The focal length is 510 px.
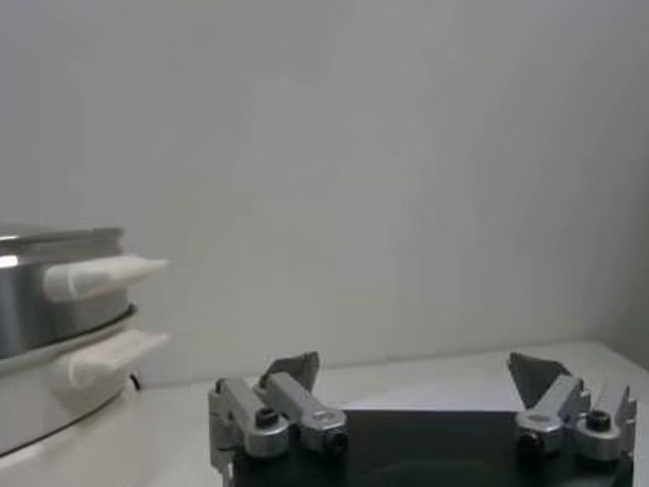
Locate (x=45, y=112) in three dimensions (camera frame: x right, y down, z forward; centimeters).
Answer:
(-34.9, -16.6, 69.0)

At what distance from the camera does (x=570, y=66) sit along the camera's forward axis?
61.1 centimetres

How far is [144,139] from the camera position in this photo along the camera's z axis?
26.79 inches

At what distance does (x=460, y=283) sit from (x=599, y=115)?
28.3 cm

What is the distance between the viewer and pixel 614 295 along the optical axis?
635 millimetres

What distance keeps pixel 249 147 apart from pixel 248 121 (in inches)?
1.27

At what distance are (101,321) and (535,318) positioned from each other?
51.2 cm

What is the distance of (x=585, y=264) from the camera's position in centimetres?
63.4

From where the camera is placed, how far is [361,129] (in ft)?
2.102

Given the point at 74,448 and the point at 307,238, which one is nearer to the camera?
the point at 74,448

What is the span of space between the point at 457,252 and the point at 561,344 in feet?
0.610

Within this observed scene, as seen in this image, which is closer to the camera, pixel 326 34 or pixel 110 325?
pixel 110 325

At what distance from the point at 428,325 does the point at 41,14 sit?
61.8 cm

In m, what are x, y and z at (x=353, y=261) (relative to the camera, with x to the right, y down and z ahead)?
(0.039, 0.024, 0.657)

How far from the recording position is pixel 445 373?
58.9 centimetres

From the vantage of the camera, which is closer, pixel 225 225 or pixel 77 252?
pixel 77 252

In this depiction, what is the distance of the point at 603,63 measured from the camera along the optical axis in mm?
608

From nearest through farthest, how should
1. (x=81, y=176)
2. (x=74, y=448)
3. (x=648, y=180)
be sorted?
1. (x=74, y=448)
2. (x=648, y=180)
3. (x=81, y=176)

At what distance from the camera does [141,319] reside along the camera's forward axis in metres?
0.686

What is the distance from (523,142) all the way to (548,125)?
40 mm

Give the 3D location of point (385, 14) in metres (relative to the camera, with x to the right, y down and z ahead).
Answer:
(0.076, -0.283, 0.622)

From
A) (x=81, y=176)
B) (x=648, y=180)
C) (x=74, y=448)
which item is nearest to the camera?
(x=74, y=448)

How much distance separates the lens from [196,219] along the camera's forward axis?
0.679m
